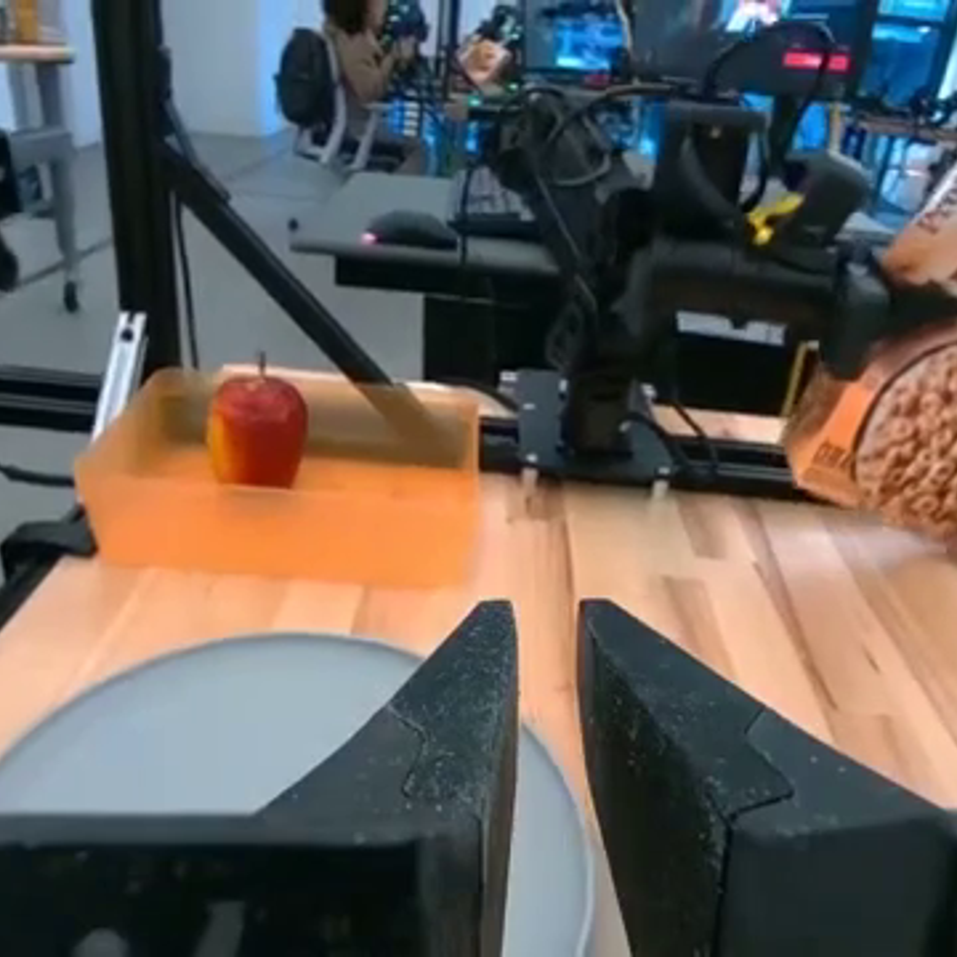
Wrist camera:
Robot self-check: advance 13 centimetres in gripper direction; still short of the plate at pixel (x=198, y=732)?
Yes.
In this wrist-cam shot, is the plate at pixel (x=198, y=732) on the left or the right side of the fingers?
left
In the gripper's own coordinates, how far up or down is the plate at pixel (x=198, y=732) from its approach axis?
20.5 centimetres down.
